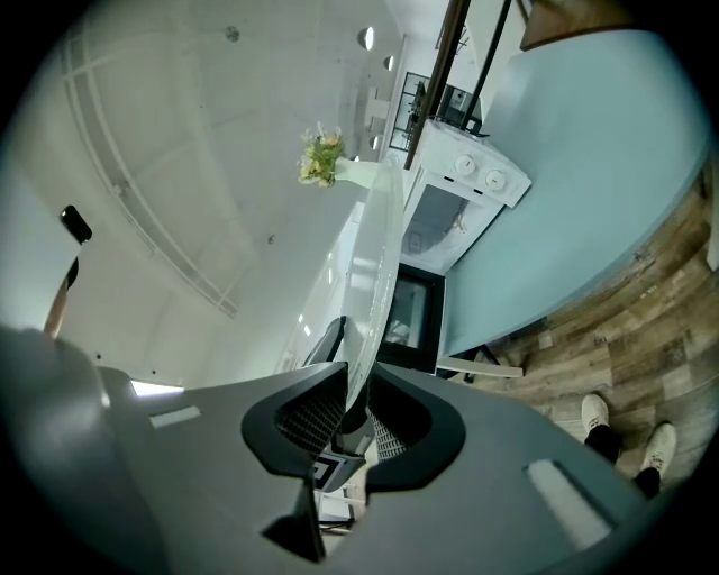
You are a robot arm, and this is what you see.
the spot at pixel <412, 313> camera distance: 53.4 cm
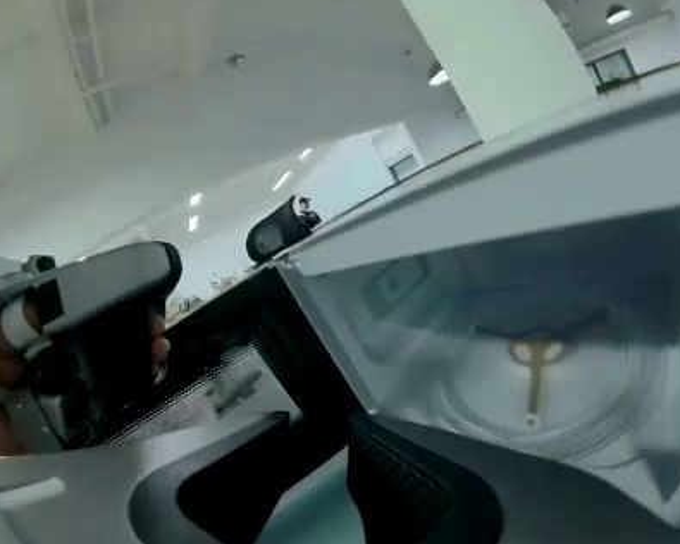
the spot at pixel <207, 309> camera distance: 22.4 cm
